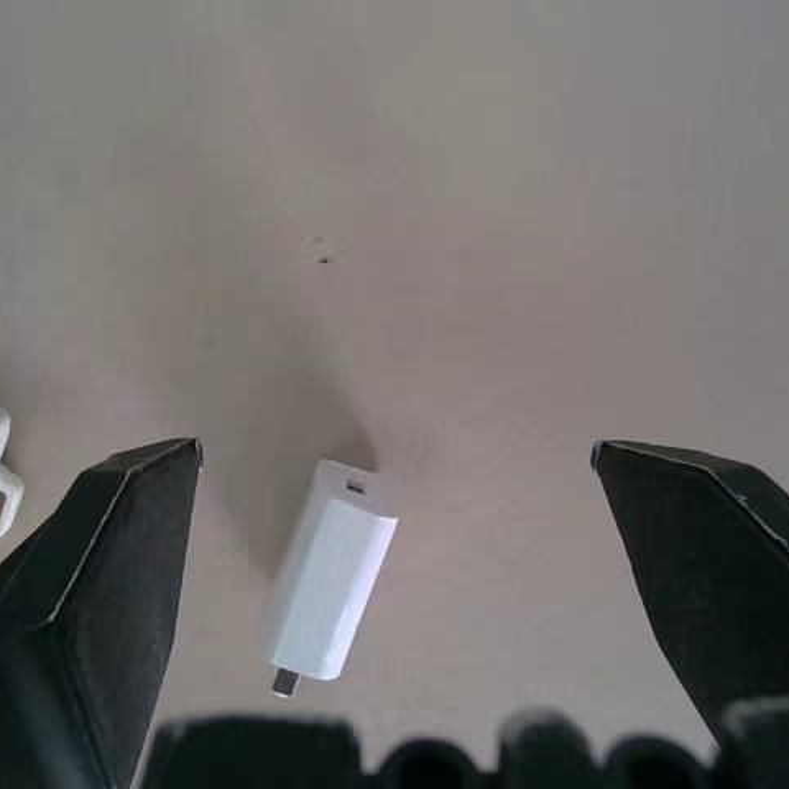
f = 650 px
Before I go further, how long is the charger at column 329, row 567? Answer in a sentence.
The maximum extent of the charger at column 329, row 567 is roughly 0.056 meters.
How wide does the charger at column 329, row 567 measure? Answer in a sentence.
From the image, the width of the charger at column 329, row 567 is estimated at 0.024 meters.
